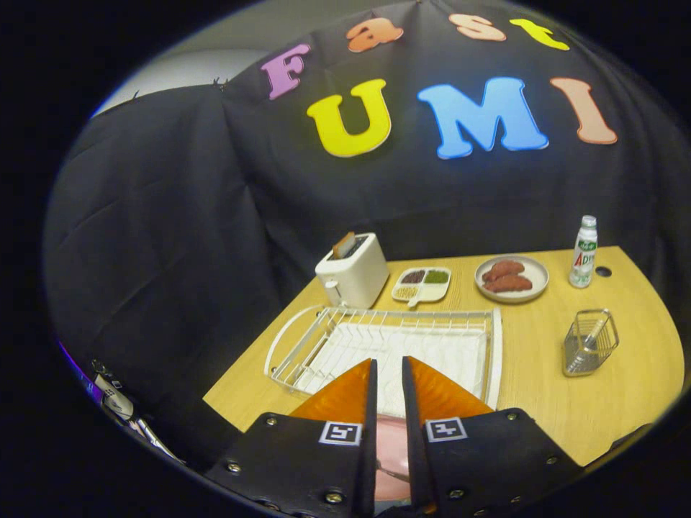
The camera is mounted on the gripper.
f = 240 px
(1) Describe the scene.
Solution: A gripper with orange fingers points toward a wooden table in front of a black curtain decorated with colourful letters. On the table are a toaster, a divided dish of small foods, a dish rack, a round plate of reddish-brown food, a bottle and a wire basket.
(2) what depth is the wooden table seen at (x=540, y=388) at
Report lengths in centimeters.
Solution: 21.9 centimeters.
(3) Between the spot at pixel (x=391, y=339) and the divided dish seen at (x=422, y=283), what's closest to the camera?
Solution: The spot at pixel (x=391, y=339).
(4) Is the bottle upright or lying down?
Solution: Standing upright.
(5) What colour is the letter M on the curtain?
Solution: The letter M is blue.
